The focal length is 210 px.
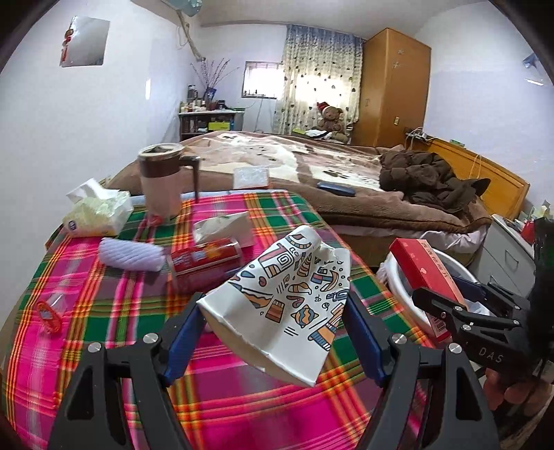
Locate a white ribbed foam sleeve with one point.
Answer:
(131, 254)

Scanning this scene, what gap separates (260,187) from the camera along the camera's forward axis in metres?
0.530

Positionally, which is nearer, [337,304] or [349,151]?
[337,304]

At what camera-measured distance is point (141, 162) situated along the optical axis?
306 millimetres

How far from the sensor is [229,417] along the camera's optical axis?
0.120m

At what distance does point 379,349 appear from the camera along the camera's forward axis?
0.065 metres

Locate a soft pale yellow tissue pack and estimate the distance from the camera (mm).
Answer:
(98,214), 277 mm

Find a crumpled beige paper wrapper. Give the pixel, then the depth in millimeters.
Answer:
(225, 225), 280 millimeters

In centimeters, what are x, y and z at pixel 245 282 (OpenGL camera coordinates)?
(-1.5, -2.7, -9.8)

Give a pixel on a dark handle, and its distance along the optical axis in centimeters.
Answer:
(196,173), 36.2 centimeters

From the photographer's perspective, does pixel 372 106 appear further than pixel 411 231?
Yes

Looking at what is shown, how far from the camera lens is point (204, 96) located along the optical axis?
7.493 feet

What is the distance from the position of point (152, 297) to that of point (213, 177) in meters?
0.565

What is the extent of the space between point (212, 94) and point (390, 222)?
263.6cm

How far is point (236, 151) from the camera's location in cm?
111.9

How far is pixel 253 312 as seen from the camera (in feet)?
0.299

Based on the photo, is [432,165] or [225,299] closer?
[225,299]

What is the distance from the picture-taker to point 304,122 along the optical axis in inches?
97.38

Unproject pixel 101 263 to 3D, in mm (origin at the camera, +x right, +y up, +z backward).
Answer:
(-270, -53, -245)

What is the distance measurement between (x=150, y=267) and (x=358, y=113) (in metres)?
2.727

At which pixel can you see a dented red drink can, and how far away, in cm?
[207, 258], 22.9 cm

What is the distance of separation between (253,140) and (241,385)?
152.5cm
